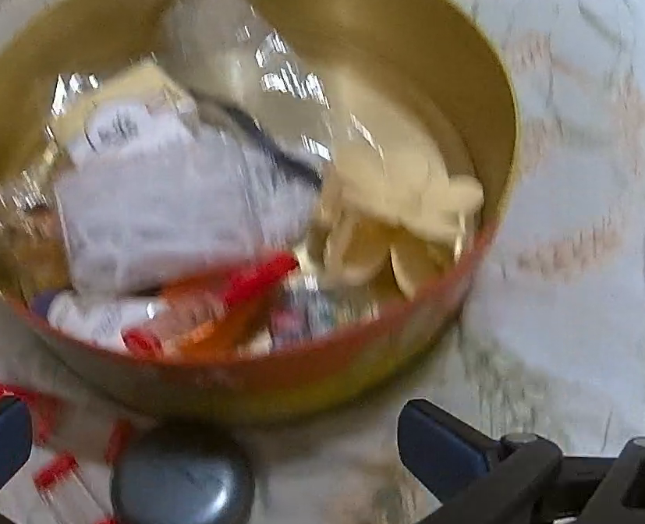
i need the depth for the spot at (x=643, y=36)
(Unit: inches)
15.2 in
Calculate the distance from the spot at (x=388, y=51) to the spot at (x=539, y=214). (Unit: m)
0.131 m
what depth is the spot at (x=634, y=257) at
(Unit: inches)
11.3 in
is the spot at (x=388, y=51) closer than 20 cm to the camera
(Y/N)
N
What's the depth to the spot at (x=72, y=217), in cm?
23.7 cm
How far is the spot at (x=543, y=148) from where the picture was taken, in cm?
32.7 cm
